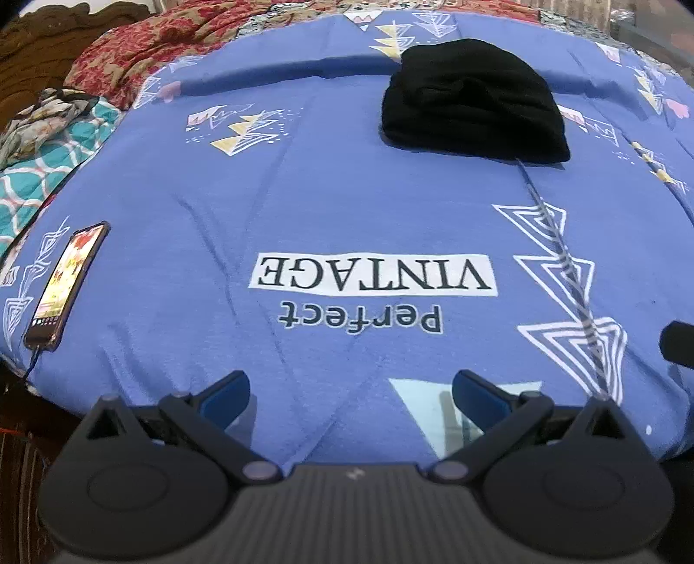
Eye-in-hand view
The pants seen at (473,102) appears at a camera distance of 25.7cm.
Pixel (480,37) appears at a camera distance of 41.7cm.
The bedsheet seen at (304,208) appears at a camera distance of 25.6cm.
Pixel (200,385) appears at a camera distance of 17.0cm.
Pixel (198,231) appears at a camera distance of 25.0cm.
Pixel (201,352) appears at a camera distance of 18.4cm.
